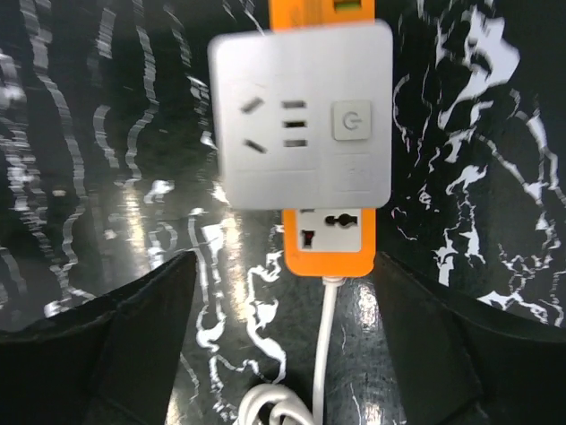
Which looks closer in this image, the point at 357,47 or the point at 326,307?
the point at 357,47

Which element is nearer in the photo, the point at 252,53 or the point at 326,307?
the point at 252,53

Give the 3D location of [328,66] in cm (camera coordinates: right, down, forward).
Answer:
(1.4, -4.6, 11.1)

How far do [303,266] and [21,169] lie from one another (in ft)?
0.73

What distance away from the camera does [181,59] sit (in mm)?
215

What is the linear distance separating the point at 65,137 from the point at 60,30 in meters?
0.07

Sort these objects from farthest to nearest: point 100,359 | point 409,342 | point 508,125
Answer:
point 508,125 → point 409,342 → point 100,359

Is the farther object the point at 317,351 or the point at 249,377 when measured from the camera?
the point at 249,377

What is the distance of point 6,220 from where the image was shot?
270 mm

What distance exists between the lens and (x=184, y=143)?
0.23 m

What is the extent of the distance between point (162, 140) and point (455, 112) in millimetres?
176

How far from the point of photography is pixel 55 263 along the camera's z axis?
0.881 ft

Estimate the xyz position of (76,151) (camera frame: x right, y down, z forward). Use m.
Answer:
(-0.144, -0.043, 0.244)

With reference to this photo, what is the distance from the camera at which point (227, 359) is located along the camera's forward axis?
0.25 m

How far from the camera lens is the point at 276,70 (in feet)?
0.38

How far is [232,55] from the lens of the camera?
0.12 metres

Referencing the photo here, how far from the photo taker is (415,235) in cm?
20.6

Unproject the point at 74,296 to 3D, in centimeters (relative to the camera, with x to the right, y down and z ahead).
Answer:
(-16.2, 6.5, 27.2)

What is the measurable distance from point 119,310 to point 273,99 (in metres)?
0.08

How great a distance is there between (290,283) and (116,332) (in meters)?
0.16

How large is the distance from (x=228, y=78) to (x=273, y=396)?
0.20m

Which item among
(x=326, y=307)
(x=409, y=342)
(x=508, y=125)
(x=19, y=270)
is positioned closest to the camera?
(x=409, y=342)

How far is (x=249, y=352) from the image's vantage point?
0.25 meters
